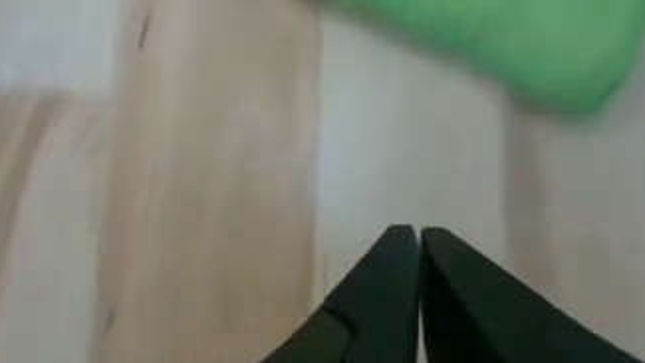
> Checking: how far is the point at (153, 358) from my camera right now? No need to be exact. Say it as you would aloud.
one hundred thirty-two millimetres
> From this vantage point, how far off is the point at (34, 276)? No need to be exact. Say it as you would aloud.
one hundred thirty millimetres
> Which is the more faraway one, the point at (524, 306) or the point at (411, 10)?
the point at (411, 10)
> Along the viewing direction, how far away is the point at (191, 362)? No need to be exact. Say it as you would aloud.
one hundred thirty-three millimetres
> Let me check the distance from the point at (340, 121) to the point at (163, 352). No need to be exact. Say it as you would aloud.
sixty millimetres
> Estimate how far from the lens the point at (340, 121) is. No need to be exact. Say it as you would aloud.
one hundred forty-two millimetres
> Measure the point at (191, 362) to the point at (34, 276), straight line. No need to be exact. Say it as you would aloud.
thirty-five millimetres
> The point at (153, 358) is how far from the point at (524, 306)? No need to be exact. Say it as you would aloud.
eighty-three millimetres
